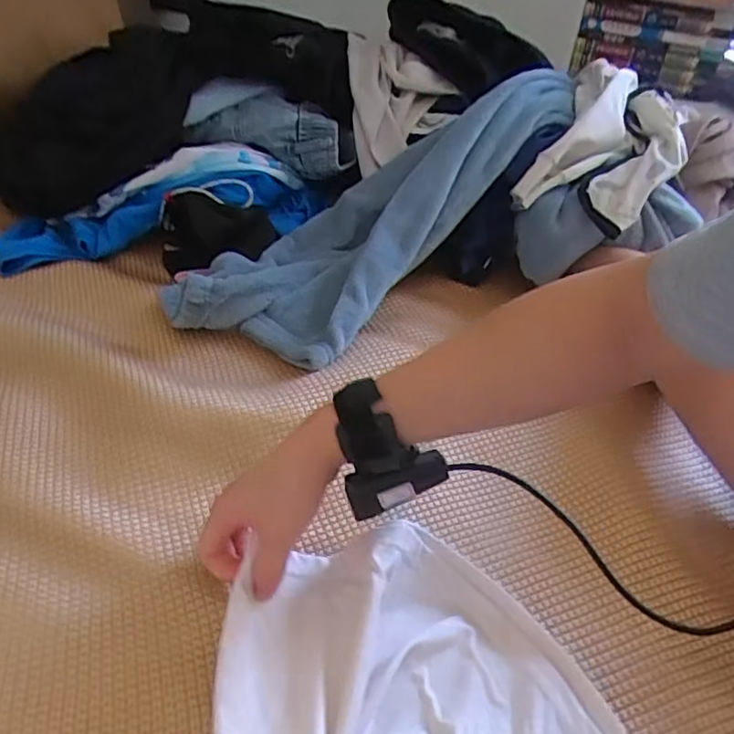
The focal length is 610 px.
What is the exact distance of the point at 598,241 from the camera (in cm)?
72.6

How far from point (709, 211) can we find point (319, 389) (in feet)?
2.056

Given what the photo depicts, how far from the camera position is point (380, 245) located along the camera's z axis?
2.195ft

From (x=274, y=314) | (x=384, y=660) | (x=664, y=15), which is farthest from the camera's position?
(x=664, y=15)

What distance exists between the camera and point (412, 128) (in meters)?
0.794

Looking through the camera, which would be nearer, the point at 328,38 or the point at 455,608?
the point at 455,608

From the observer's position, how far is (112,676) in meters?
0.392

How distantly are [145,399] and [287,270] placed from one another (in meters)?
0.213

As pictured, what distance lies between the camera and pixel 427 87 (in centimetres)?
80.4

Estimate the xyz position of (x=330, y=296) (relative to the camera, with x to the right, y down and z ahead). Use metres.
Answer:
(-0.039, -0.076, 0.663)

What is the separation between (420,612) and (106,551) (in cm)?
23.5

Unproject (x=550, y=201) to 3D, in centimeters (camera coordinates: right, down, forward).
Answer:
(21.0, -19.0, 70.6)

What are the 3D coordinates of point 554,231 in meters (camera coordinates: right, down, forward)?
(0.216, -0.156, 0.707)

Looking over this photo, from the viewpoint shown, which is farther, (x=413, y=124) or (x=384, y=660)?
(x=413, y=124)

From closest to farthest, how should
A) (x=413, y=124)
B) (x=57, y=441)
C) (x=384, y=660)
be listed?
(x=384, y=660), (x=57, y=441), (x=413, y=124)

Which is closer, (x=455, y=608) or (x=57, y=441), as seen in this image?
(x=455, y=608)

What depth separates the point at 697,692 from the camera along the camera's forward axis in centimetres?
41.3

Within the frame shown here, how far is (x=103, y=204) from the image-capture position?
0.765m

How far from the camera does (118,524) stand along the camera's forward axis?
18.72 inches

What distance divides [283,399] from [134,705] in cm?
26.5

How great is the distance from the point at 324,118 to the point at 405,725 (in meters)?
0.682

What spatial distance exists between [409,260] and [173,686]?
46.8cm

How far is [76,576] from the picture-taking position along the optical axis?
0.440m
